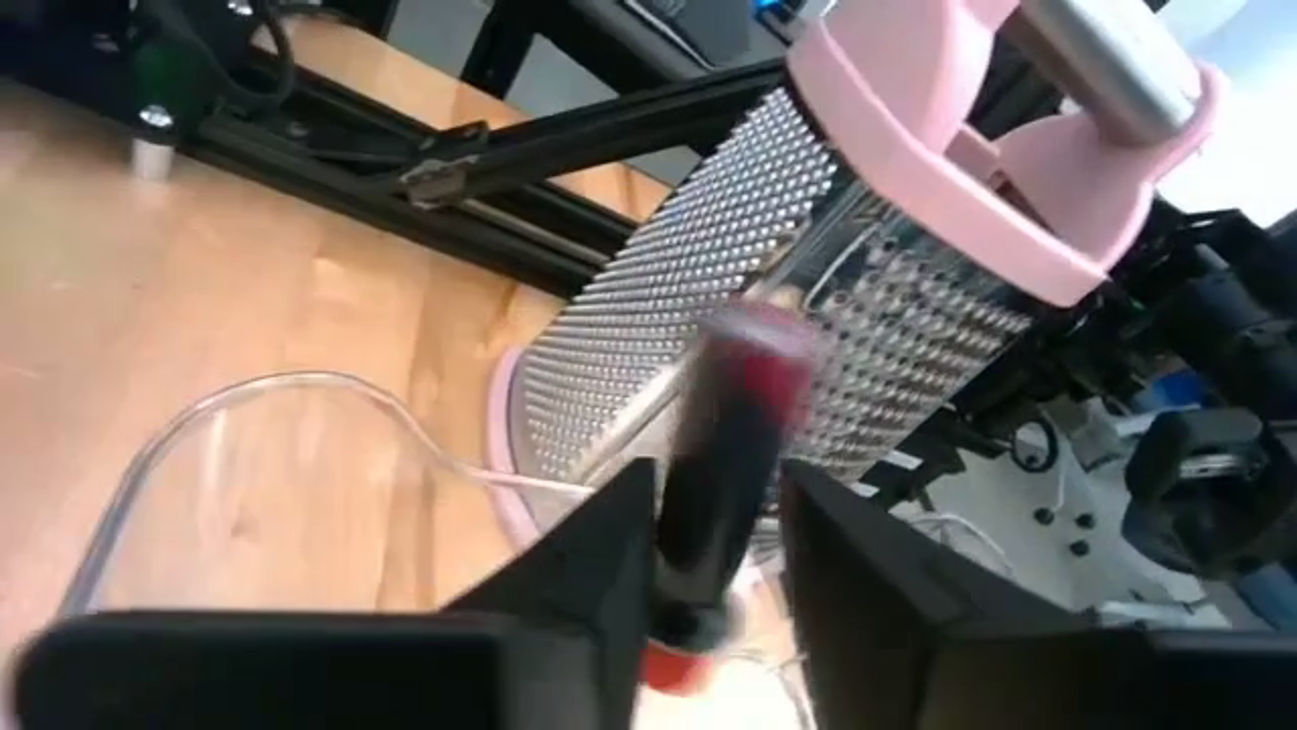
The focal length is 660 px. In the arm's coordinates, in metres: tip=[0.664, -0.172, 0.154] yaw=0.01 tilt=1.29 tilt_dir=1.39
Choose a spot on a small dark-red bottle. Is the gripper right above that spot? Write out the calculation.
Small dark-red bottle: at (724, 439)
Going straight down, the gripper lands: below the picture
Error right in the picture ~ -0.009 m
Error up in the picture ~ -0.005 m, after correcting for the viewing angle (in raw pixels, the point is above the landing spot)
Picture right, in the arm's axes = (cos(yaw), sin(yaw)) = (cos(0.01), sin(0.01)) = (1.000, 0.010)
Picture up, in the arm's axes = (-sin(yaw), cos(yaw)) = (-0.010, 1.000)
Move = error right * picture right + error up * picture up = -0.009 * (1.000, 0.010) + (-0.005) * (-0.010, 1.000) = (-0.009, -0.005) m
Target = tip + move = (0.664, -0.172) + (-0.009, -0.005) = (0.655, -0.177) m
Length of the move = sqrt((-0.009)**2 + (-0.005)**2) = 0.010 m
Lined up (within 0.02 m)? 0.010 < 0.02, so yes
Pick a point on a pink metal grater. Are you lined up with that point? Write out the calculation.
Pink metal grater: at (890, 242)
Going straight down, the gripper lands: below the picture
Error right in the picture ~ 0.045 m
Error up in the picture ~ 0.087 m
Picture right, in the arm's axes = (cos(yaw), sin(yaw)) = (cos(0.01), sin(0.01)) = (1.000, 0.010)
Picture up, in the arm's axes = (-sin(yaw), cos(yaw)) = (-0.010, 1.000)
Move = error right * picture right + error up * picture up = 0.045 * (1.000, 0.010) + 0.087 * (-0.010, 1.000) = (0.044, 0.087) m
Target = tip + move = (0.664, -0.172) + (0.044, 0.087) = (0.708, -0.085) m
Length of the move = sqrt(0.044**2 + 0.087**2) = 0.097 m
Lined up (within 0.02 m)? 0.097 >= 0.02, so no
